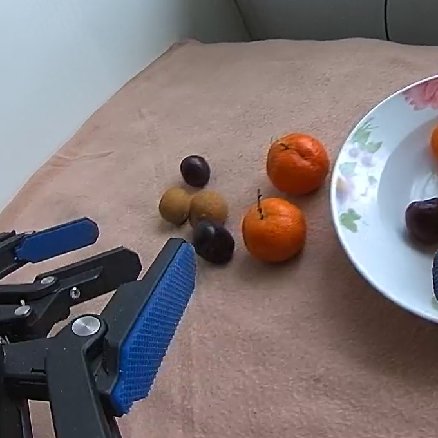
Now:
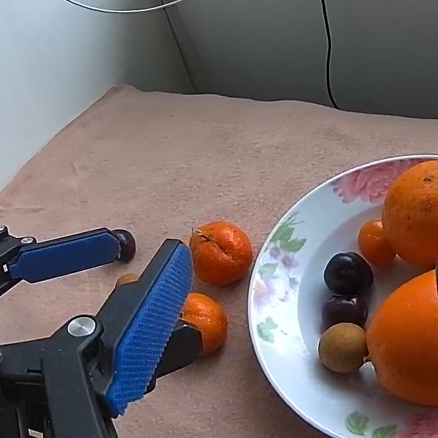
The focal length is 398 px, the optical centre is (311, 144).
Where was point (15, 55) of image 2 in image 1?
[80, 12]
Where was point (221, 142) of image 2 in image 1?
[290, 76]
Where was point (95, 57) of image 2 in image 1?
[158, 13]
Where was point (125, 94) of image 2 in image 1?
[190, 47]
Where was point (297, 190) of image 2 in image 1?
[368, 110]
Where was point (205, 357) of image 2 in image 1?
[283, 262]
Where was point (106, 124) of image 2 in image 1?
[173, 73]
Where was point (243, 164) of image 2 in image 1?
[314, 92]
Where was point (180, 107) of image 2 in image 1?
[247, 52]
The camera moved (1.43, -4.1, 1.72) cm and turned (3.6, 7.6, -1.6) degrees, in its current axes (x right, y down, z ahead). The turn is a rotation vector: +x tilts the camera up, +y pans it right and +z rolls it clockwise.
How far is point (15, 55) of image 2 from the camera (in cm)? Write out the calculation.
In image 1: (80, 12)
Lens distortion: too large to triangulate
Estimated depth ~ 35.1 cm
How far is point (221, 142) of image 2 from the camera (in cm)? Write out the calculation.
In image 1: (290, 76)
Lens distortion: small
Without the rotation = (290, 76) rotated by (-3.6, -7.6, 1.6) degrees = (238, 99)
Disparity in y = 99 - 142 = -43 px
Pixels from centre = 99 - 144 = -45 px
Depth = (focal length * move down - pixels from centre * move ahead) / disparity = (398 * (-4.1) - (-45) * 1.72) / (-43) = (-1631.8 - (-77.4)) / (-43) = -1554.4 / (-43) = 36.1 cm
